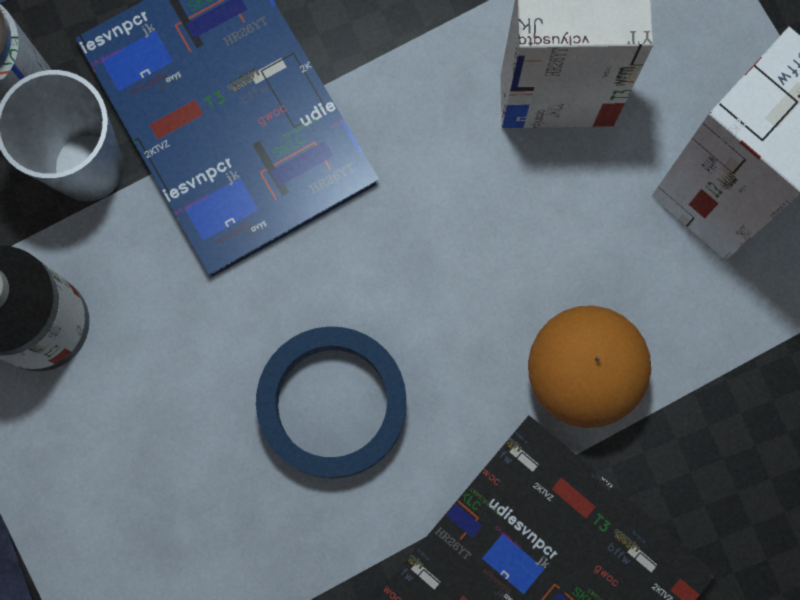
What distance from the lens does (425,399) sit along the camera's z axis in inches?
38.05

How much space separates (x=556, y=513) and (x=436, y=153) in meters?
0.268

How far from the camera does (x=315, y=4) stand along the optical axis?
101.7cm

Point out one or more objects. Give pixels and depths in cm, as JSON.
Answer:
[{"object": "cup", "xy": [61, 135], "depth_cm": 98.2}]

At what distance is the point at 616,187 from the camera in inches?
39.03

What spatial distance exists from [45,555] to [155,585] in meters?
0.079

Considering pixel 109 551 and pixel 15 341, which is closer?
pixel 15 341

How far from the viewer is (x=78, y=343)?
96.2 centimetres

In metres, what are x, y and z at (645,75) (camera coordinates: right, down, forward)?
(0.178, -0.163, 1.005)

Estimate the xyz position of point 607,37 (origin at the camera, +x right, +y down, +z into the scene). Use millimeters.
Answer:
(125, -158, 835)

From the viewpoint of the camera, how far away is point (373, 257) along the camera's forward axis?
984mm

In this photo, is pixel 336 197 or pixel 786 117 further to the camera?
pixel 336 197

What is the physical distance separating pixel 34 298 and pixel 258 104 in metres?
0.225

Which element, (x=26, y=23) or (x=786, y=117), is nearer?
(x=786, y=117)

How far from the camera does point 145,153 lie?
3.233 feet

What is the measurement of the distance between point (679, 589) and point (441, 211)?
0.307 m

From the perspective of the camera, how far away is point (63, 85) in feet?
3.004

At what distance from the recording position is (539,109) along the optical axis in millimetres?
956
